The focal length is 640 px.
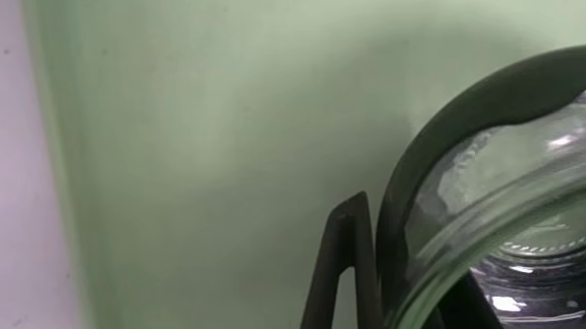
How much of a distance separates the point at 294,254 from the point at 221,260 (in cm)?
1.6

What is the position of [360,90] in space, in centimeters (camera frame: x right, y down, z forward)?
(1.5, -1.6, 14.2)

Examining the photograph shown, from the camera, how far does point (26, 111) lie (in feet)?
0.479

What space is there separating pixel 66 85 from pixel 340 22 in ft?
0.203

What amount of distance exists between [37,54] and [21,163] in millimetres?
24

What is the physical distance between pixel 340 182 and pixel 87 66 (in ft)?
0.197

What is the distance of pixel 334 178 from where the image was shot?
0.142 metres

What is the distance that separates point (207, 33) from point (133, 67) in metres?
0.018

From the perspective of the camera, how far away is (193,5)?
0.143 metres

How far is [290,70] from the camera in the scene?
14.3 centimetres

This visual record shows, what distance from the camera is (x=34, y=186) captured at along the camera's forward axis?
14.6cm

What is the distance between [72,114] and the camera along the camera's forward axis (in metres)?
0.146

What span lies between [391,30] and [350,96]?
0.055ft

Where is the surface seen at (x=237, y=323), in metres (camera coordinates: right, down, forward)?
(-0.012, 0.036, 0.142)

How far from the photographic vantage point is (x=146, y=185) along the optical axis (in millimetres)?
142

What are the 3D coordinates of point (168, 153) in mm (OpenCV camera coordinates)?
(-27, -2, 143)

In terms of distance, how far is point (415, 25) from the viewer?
14.2cm

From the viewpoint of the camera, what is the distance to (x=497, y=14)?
142 mm
